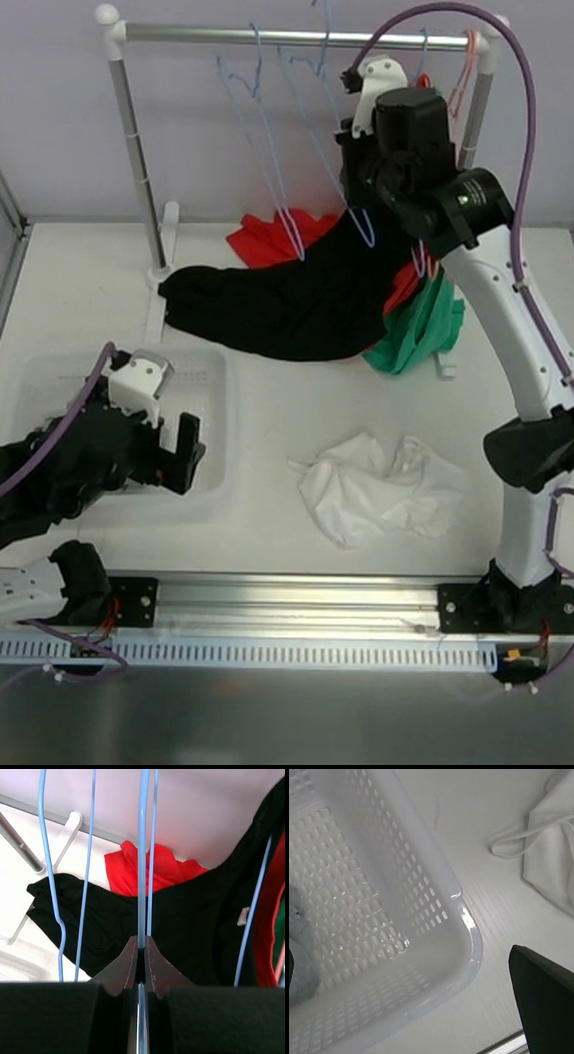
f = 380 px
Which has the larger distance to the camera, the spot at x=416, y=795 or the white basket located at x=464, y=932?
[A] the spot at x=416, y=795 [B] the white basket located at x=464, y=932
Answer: A
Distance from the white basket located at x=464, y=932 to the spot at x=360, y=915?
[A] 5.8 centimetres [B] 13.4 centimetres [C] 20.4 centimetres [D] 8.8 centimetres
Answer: B
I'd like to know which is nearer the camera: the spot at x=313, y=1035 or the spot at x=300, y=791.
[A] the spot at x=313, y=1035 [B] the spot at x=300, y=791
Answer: A
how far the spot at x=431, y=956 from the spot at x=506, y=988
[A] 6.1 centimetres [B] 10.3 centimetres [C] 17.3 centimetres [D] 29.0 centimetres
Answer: B
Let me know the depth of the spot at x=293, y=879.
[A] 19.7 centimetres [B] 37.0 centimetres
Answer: B
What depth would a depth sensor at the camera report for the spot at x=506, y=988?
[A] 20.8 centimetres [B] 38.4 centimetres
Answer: B
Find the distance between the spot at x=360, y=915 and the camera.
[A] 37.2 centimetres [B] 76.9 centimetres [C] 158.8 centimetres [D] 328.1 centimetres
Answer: A
